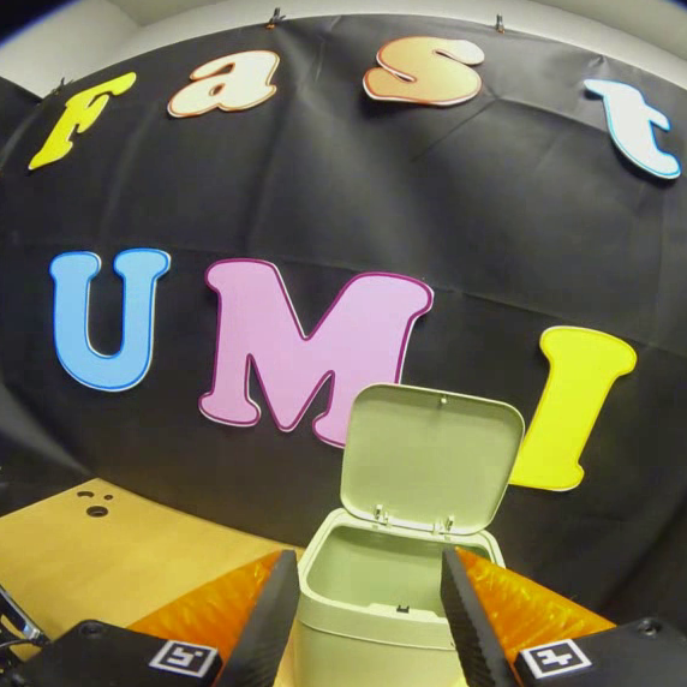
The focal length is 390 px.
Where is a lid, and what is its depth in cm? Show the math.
Location: (431, 447)
Edges: (344, 445), (510, 474)
Span in the image = sqrt((510 - 344)^2 + (474 - 445)^2) = 169 px
Actual span ≈ 18.7 cm
Distance from the camera = focal length * actual span / span in the image = 390 * 18.7 / 169 = 43.2 cm
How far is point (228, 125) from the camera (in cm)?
45.2
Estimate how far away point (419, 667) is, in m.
0.285
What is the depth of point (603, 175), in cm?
40.9
